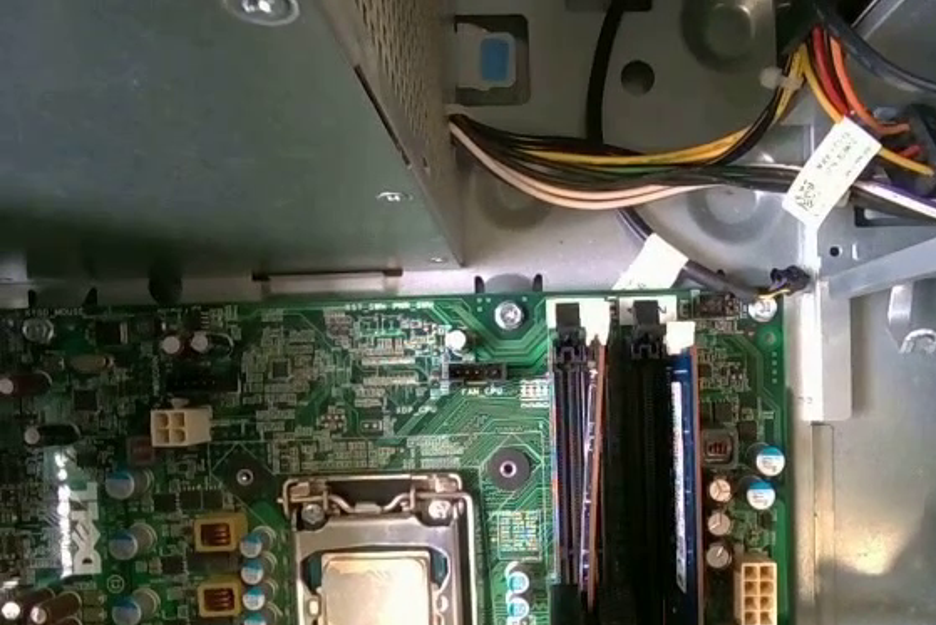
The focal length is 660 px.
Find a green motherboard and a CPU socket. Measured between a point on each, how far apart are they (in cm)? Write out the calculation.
Green motherboard: pixel (265, 503), depth ≈ 18.7 cm
CPU socket: pixel (380, 540), depth ≈ 18.4 cm
Gap in the image plane ≈ 3.5 cm
Depth gap = 18.7 - 18.4 = 0.3 cm
Straight-line distance = √(gap in the image plane² + depth gap²) = √(3.5² + 0.3²) = 3.5 cm
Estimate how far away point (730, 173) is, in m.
0.185
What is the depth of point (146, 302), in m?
0.190
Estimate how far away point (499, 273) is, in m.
0.196
